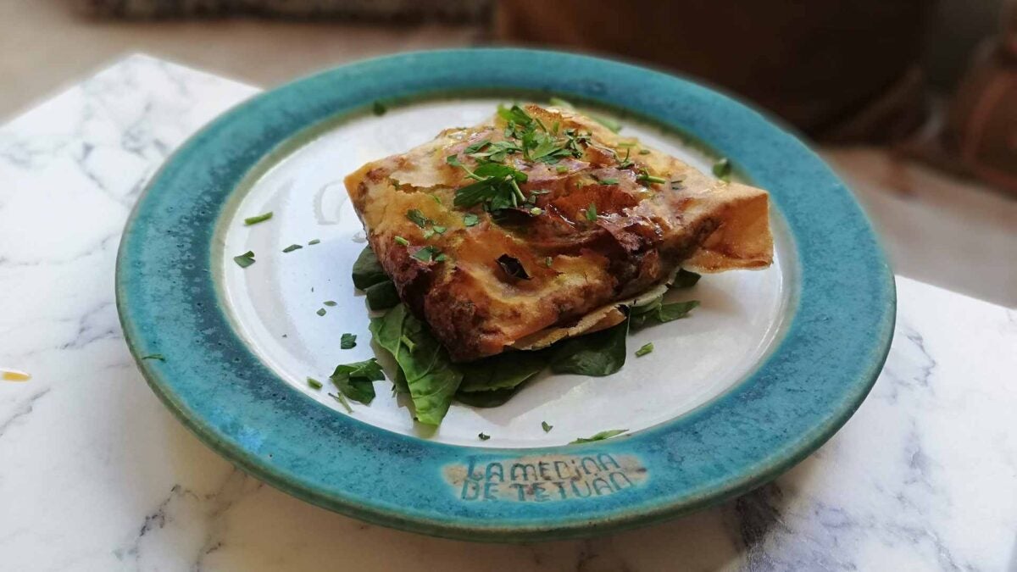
the golden brown crust seen at (553, 236) length estimate: 5.3 inches
